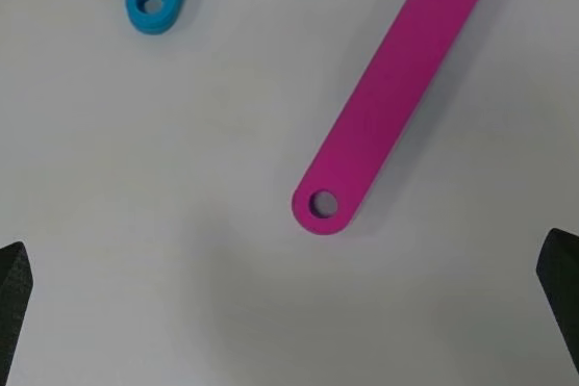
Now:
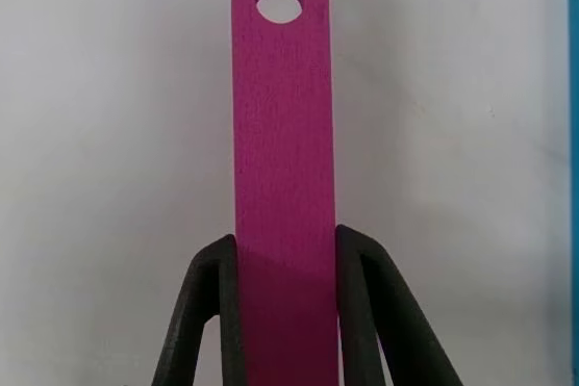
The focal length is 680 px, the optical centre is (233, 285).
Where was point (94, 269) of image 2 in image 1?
out of view
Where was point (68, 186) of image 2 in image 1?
out of view
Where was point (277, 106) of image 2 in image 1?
out of view
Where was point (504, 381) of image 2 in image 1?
out of view
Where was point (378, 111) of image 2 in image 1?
out of view
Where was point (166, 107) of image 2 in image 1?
out of view
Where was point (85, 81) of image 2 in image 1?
out of view
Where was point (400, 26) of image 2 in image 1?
out of view
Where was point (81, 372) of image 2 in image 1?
out of view
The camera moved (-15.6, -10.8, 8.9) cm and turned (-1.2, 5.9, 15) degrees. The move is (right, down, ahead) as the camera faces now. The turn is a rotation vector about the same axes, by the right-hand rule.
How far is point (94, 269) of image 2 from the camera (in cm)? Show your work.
Same point in image 1: out of view, so can't triangulate
Estimated depth ≈ 14.6 cm
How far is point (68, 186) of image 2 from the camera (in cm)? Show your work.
Same point in image 1: out of view, so can't triangulate
Estimated depth ≈ 14.7 cm
